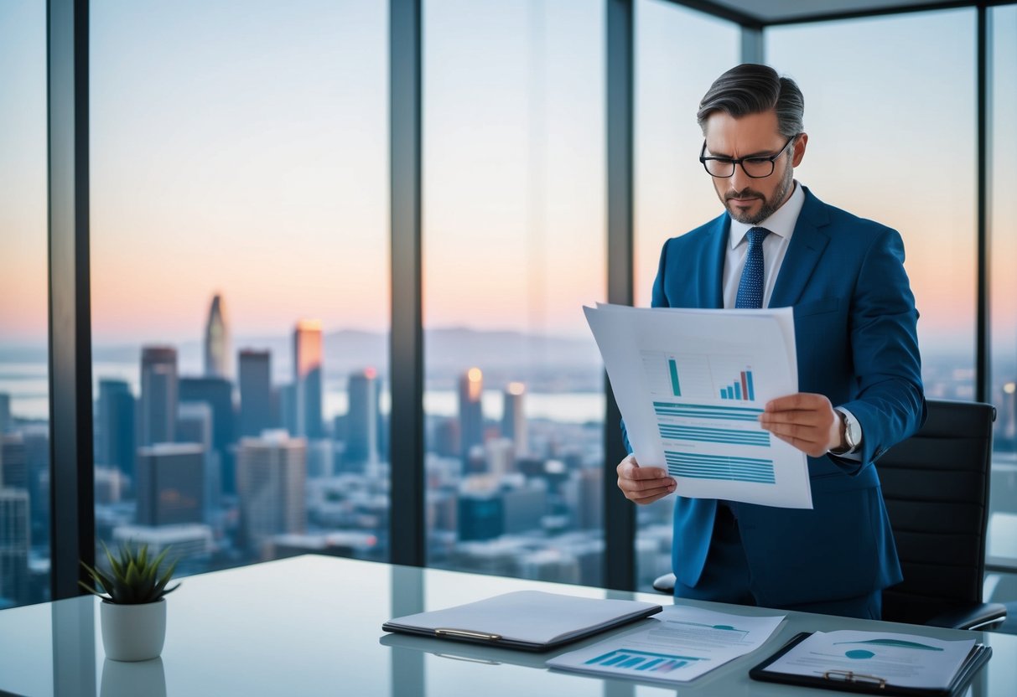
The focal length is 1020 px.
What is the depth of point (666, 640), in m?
1.402
